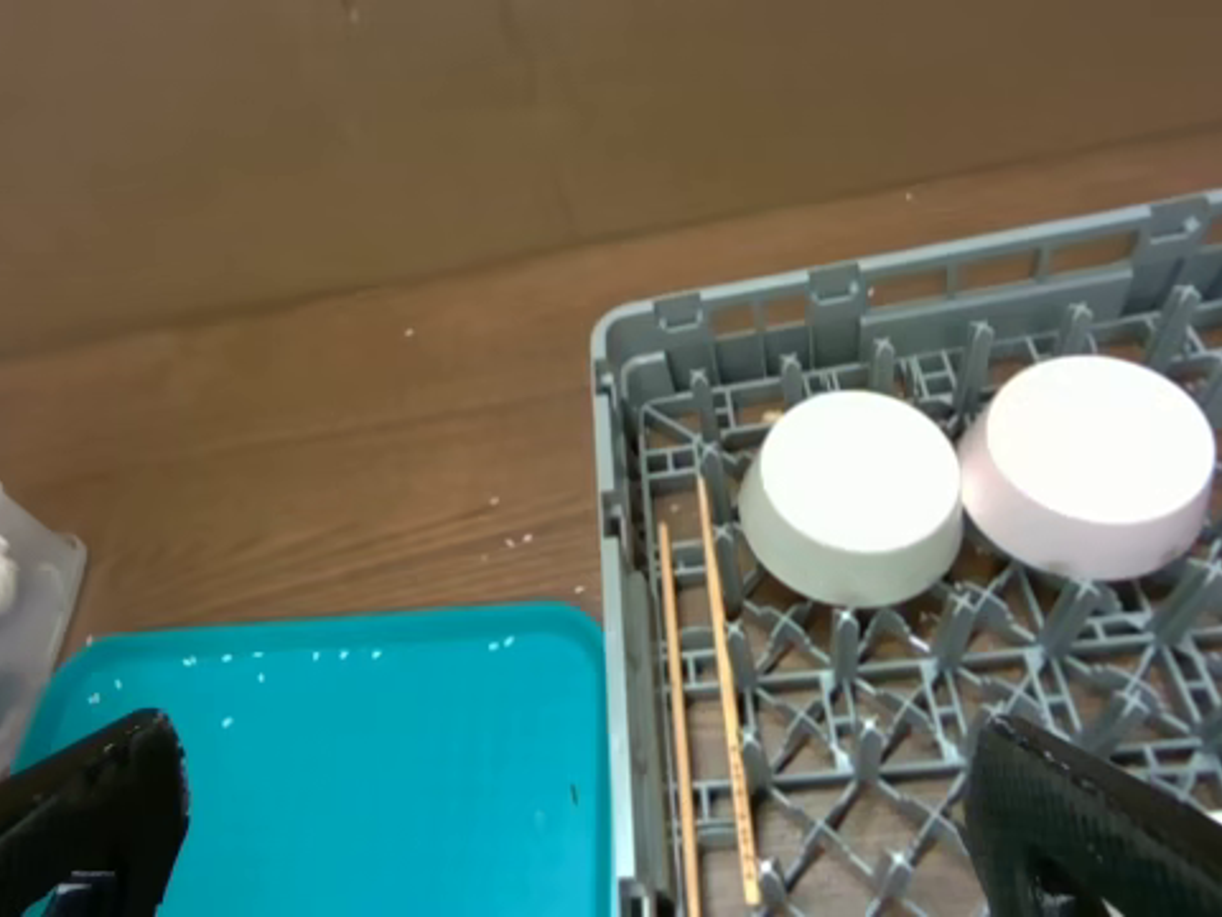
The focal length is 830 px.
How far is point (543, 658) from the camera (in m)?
0.51
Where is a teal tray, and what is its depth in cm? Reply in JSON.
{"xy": [395, 734], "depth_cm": 50.4}
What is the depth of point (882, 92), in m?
0.60
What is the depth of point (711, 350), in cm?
54.0
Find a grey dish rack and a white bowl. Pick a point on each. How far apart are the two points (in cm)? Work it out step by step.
Grey dish rack: at (1210, 666), depth ≈ 39.9 cm
White bowl: at (849, 495), depth ≈ 41.2 cm
Gap across the image ≈ 19.2 cm
Depth gap = 41.2 - 39.9 = 1.3 cm
Total distance = √(gap across the image² + depth gap²) = √(19.2² + 1.3²) = 19.2 cm
